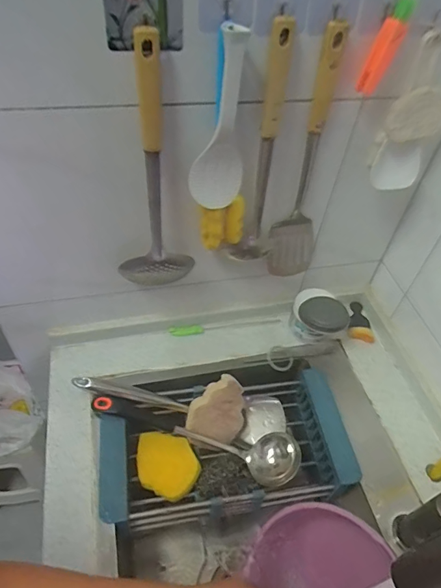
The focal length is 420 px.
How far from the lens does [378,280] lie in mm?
798

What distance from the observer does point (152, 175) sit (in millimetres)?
510

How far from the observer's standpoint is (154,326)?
0.747m

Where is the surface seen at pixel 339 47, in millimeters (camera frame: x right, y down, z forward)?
(129, -268, 453)

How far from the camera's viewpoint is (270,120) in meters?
0.482

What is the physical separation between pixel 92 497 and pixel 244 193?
45.7cm

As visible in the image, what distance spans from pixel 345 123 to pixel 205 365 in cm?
43.4

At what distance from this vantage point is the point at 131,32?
403 millimetres

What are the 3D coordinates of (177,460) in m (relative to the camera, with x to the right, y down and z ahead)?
(-0.067, 0.260, 0.652)

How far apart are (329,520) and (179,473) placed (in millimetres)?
246

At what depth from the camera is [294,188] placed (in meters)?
0.582

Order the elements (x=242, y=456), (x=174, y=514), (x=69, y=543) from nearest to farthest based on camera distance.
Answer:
(x=69, y=543) < (x=174, y=514) < (x=242, y=456)

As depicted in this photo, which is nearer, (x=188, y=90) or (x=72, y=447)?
(x=188, y=90)

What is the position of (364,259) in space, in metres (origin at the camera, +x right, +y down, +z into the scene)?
(0.266, -0.063, 0.771)

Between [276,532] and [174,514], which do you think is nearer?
[276,532]

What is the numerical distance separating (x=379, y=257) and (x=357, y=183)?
0.657 ft

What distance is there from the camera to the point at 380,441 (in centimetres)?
83.0

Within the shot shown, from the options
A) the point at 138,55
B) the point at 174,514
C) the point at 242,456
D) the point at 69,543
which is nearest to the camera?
the point at 138,55

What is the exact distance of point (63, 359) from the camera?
70.2 centimetres

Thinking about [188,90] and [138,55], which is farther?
[188,90]

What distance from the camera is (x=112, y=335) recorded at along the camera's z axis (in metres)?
0.732

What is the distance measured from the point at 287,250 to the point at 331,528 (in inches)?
15.03

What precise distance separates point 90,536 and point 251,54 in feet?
1.965
